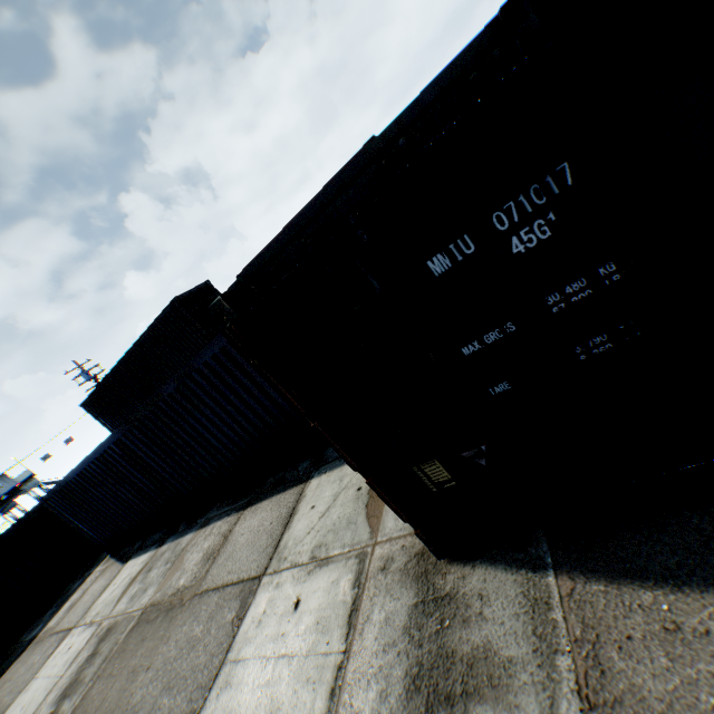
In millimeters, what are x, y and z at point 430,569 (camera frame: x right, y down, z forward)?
(681, 1980, 3326)

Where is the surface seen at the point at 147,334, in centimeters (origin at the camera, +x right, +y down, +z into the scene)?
(-1042, -114, 1778)

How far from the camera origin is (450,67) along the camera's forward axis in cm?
165

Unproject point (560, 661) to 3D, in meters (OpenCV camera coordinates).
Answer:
(1.25, 1.86, 2.19)

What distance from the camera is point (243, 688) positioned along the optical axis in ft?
12.2

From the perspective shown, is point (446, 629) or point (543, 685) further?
point (446, 629)

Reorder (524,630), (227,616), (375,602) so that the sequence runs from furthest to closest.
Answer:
(227,616), (375,602), (524,630)

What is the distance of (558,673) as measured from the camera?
2.15 meters

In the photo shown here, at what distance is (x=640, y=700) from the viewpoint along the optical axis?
185 centimetres

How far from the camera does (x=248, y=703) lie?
3.53 m

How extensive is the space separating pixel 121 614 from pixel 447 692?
8311mm

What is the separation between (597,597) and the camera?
2.31m

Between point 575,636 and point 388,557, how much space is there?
1.90 m

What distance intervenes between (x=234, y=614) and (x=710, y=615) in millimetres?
5073

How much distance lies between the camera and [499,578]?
283 cm

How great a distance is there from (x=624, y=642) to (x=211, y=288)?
19251 millimetres

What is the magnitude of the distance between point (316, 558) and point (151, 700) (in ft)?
9.25

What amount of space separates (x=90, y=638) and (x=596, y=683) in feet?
32.9

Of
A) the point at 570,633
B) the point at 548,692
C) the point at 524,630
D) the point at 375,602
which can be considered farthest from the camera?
the point at 375,602

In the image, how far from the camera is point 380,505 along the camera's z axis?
4.55m

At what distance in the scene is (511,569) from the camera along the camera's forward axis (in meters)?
2.82

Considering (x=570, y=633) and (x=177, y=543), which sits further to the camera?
(x=177, y=543)
